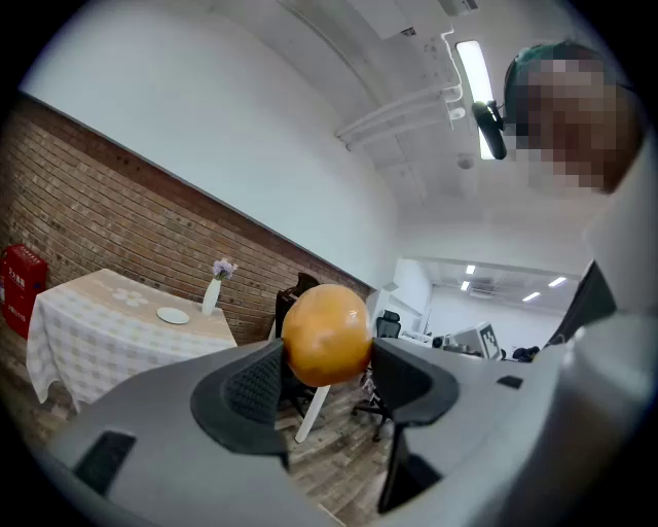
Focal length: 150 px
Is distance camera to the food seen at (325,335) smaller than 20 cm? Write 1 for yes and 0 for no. 1
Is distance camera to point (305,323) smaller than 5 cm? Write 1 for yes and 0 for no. 0
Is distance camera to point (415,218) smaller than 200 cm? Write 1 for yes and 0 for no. 0
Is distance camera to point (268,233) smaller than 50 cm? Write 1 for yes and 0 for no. 0
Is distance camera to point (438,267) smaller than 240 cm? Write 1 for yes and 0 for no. 0
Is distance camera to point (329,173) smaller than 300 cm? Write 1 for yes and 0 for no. 1
